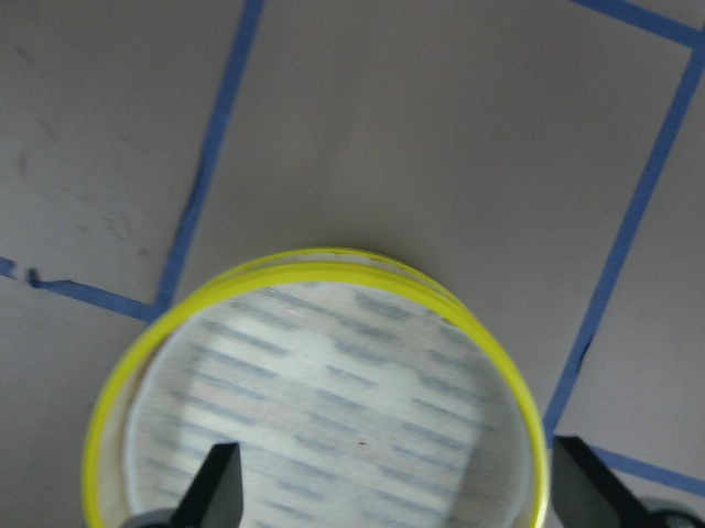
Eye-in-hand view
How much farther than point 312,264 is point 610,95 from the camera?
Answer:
0.042 m
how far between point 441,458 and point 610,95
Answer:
0.217 m
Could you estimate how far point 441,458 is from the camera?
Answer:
0.274 m
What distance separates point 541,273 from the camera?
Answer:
0.289 m
